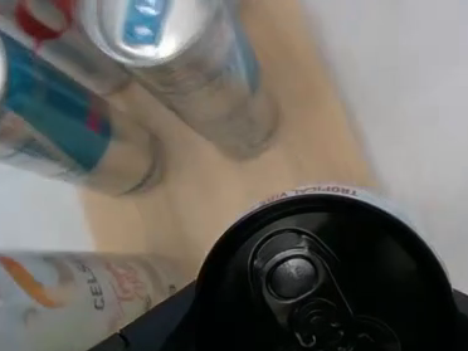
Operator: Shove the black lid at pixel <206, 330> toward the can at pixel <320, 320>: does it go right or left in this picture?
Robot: right
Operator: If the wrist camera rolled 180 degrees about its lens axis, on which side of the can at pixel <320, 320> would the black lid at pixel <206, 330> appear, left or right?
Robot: right
